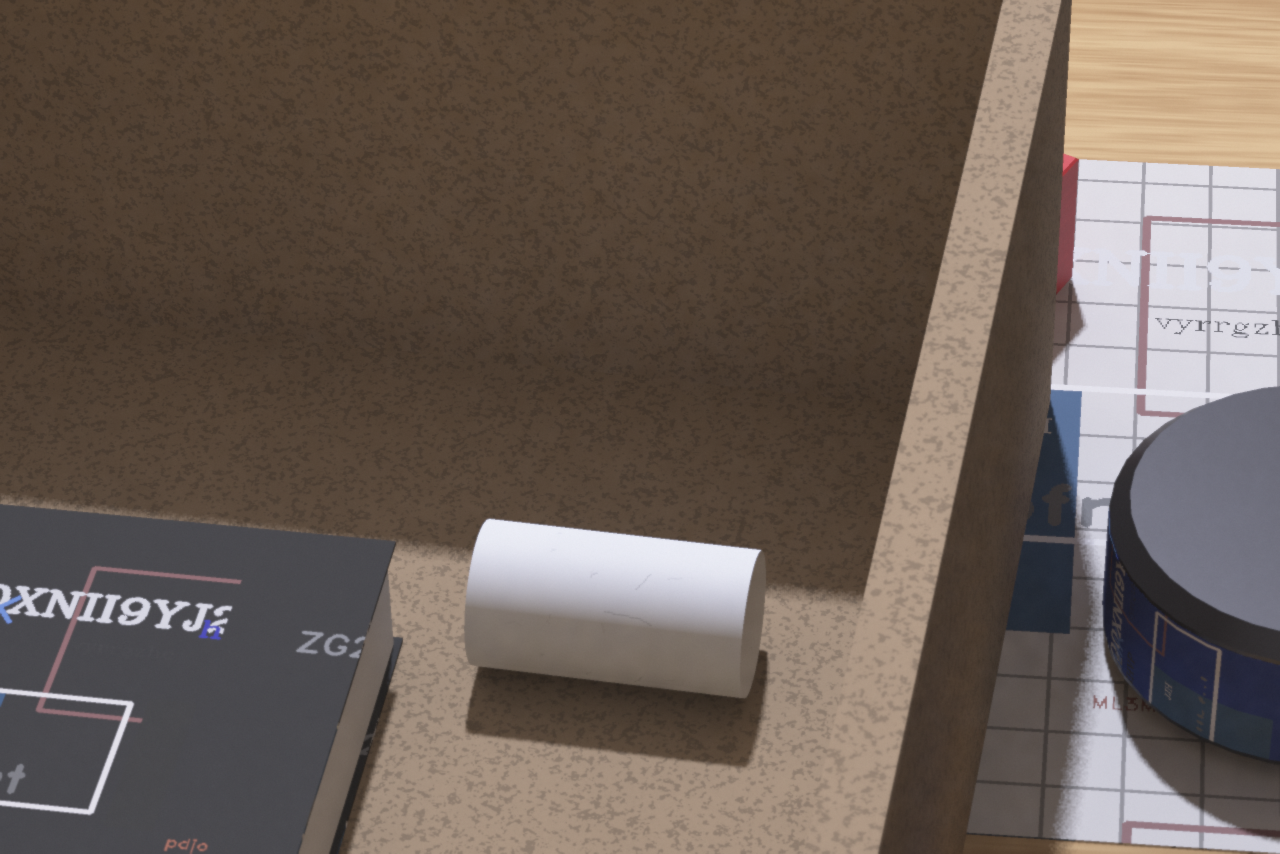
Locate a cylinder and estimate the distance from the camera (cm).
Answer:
(615, 608), 82.9 cm

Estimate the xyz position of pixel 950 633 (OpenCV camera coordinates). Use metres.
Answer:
(0.054, 0.036, 0.733)

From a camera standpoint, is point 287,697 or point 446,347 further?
point 446,347

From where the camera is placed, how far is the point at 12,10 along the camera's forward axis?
893 millimetres

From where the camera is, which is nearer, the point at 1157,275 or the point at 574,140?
the point at 574,140

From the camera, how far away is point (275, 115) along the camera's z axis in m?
0.897

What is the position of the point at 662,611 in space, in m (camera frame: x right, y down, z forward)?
(0.004, 0.036, 0.827)

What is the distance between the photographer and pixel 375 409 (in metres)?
0.917

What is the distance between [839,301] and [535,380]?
71 millimetres

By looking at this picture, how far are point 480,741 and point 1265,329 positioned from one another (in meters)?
0.215

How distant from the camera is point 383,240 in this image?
2.997 ft

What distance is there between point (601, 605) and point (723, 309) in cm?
10.2

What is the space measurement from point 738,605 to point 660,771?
0.119 ft

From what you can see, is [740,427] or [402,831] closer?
[402,831]

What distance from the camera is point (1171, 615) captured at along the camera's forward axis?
0.819 m

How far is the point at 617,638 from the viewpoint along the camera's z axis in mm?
829

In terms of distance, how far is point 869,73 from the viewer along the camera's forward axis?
0.861 meters

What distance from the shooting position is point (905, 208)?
2.889 feet
